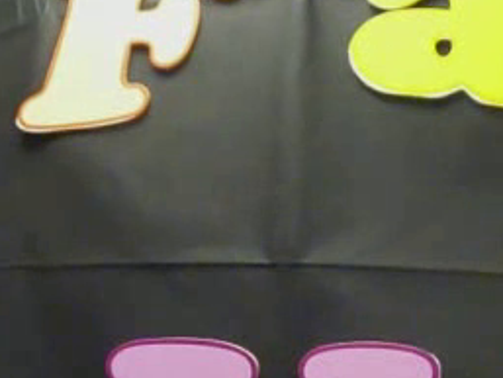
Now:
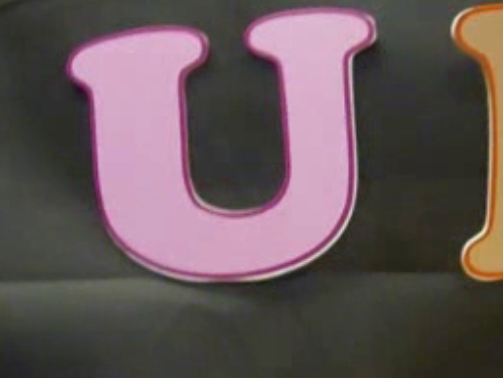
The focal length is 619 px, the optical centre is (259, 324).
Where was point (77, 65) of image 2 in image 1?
[118, 365]
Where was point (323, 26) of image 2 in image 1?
[384, 366]
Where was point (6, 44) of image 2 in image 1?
[45, 310]
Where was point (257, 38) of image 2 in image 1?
[312, 371]
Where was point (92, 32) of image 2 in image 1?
[137, 329]
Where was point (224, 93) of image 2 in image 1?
out of view
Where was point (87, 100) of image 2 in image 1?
out of view
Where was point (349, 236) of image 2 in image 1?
out of view
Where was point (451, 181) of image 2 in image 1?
out of view
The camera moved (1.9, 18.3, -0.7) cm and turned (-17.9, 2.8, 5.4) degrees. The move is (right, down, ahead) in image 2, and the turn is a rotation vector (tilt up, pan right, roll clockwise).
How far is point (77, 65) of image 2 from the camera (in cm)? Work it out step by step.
Same point in image 1: (118, 365)
Lens distortion: too large to triangulate
Depth by eye ≈ 59.4 cm
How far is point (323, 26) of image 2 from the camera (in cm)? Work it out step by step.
Same point in image 1: (384, 366)
Lens distortion: too large to triangulate
Depth by eye ≈ 55.3 cm
